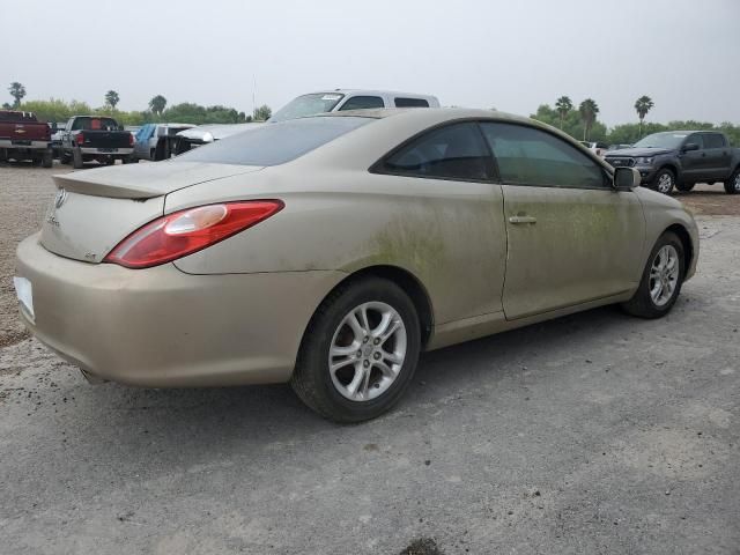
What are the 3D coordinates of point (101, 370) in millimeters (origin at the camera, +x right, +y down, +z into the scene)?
(-1055, 365, 2633)

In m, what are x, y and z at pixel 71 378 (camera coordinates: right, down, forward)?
(-1.65, 0.56, 3.71)

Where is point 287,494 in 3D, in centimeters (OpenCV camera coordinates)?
(-32, 83, 258)

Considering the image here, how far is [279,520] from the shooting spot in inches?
94.4

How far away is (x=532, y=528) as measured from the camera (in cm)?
236

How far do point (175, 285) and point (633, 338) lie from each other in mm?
3254

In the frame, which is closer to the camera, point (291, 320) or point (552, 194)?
point (291, 320)

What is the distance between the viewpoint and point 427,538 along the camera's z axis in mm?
2301

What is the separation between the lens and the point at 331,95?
10625 millimetres

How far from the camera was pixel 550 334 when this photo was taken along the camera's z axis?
4.62m

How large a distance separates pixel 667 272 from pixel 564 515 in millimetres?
3174

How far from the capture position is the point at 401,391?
10.9ft

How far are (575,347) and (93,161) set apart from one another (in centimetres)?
2293

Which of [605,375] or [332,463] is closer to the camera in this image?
[332,463]

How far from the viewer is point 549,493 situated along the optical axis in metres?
2.59

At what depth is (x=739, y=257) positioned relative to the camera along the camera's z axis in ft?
25.5

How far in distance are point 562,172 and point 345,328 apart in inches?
77.0

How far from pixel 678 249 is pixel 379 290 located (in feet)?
10.1

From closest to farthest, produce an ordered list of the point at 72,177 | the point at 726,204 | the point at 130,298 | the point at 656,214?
the point at 130,298 < the point at 72,177 < the point at 656,214 < the point at 726,204

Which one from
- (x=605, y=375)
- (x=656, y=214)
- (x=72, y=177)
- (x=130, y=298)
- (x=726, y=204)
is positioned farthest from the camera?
(x=726, y=204)

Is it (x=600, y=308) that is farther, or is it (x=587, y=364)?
(x=600, y=308)

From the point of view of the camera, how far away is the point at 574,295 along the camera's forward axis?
4.17 meters

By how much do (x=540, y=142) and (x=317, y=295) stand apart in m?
2.01
